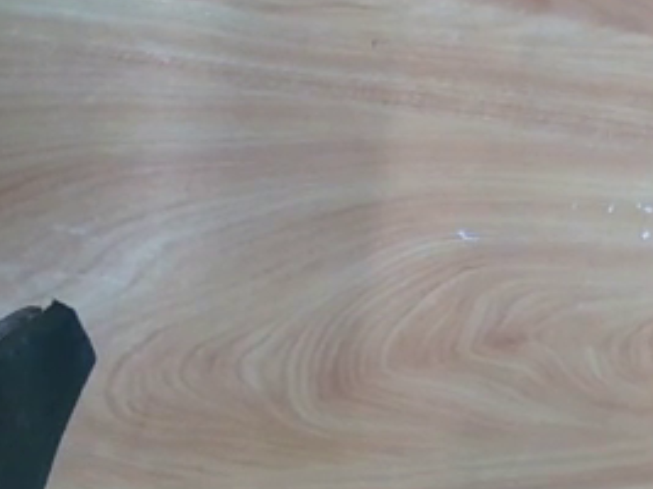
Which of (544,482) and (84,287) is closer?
(84,287)

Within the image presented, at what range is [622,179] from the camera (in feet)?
0.961

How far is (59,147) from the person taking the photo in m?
0.204

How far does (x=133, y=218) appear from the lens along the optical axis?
8.46 inches

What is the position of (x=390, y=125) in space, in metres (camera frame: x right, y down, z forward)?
(0.015, -0.028, 0.245)

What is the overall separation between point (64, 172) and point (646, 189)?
0.171 m

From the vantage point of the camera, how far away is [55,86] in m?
0.201

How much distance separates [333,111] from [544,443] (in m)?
0.121

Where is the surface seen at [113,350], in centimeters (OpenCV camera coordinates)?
(-4.3, 2.2, 21.9)

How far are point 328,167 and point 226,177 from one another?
26 millimetres

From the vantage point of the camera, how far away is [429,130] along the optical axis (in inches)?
9.93

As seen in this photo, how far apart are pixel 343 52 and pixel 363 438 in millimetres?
94

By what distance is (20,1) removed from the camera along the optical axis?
0.636ft

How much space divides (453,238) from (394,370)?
1.41 inches

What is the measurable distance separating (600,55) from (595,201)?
0.040m

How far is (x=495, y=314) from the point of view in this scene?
10.87 inches

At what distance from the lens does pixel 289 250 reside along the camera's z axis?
0.237 meters

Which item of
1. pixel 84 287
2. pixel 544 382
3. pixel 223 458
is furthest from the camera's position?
pixel 544 382

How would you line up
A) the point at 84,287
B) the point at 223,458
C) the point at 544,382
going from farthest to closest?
the point at 544,382, the point at 223,458, the point at 84,287

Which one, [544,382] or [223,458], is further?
[544,382]

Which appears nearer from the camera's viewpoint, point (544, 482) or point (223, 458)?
point (223, 458)

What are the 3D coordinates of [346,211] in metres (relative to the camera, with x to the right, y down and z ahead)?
(0.005, -0.008, 0.243)

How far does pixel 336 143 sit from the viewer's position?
0.238 metres
